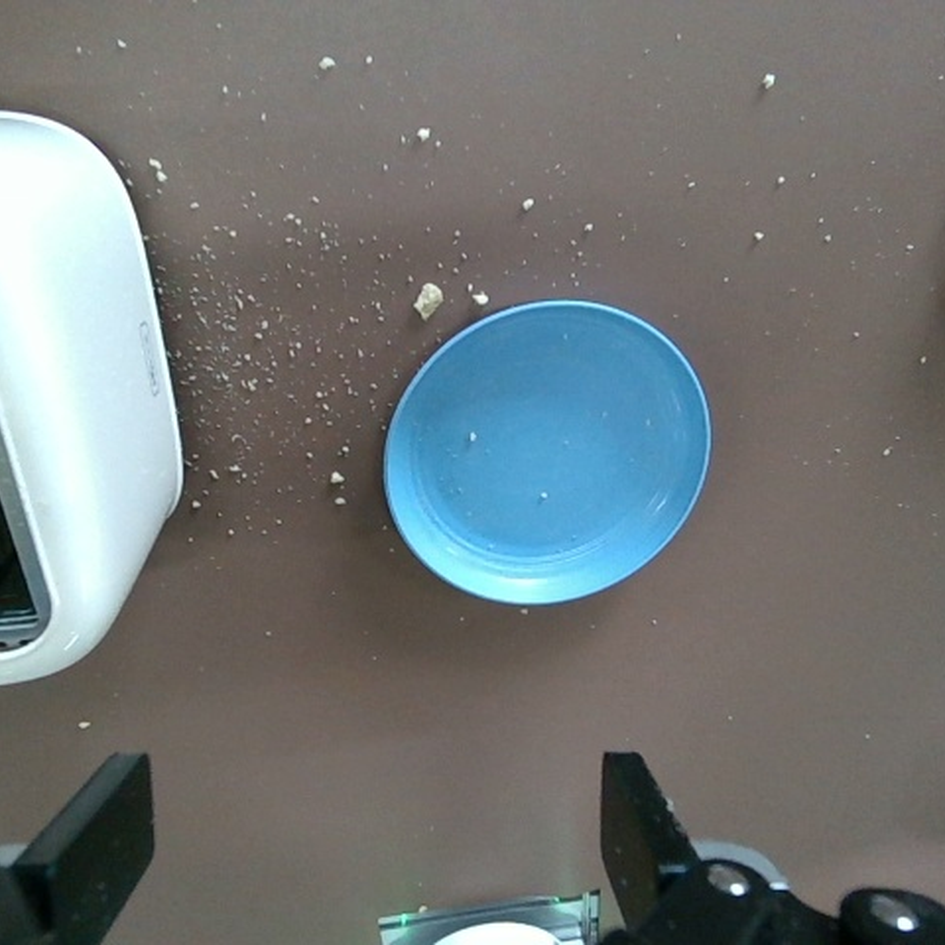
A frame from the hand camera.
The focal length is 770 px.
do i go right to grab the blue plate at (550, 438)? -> yep
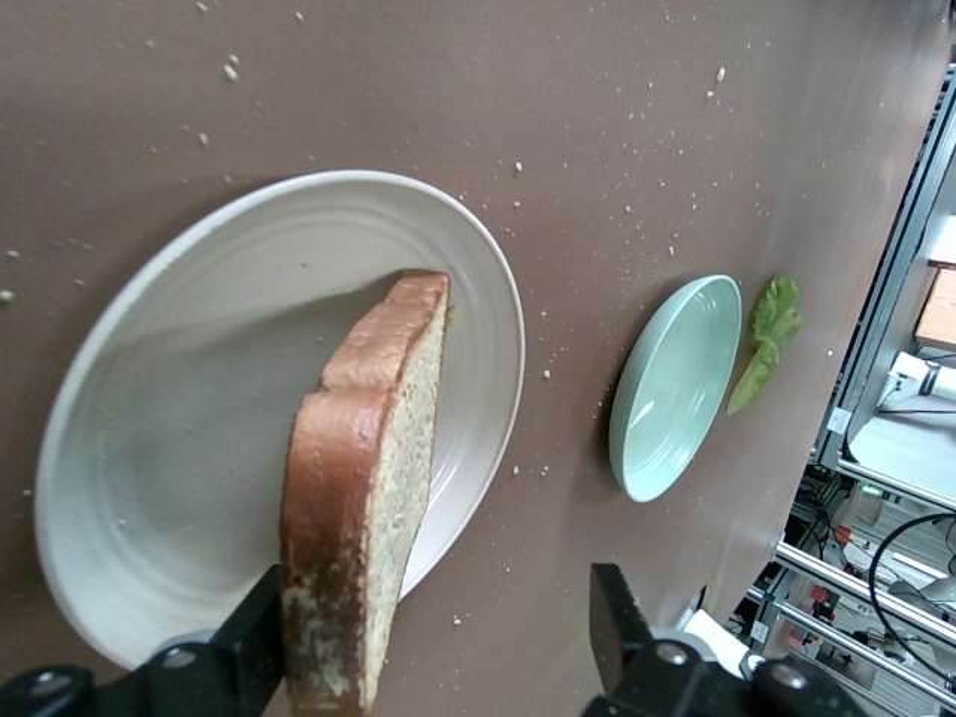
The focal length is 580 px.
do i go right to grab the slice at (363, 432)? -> nope
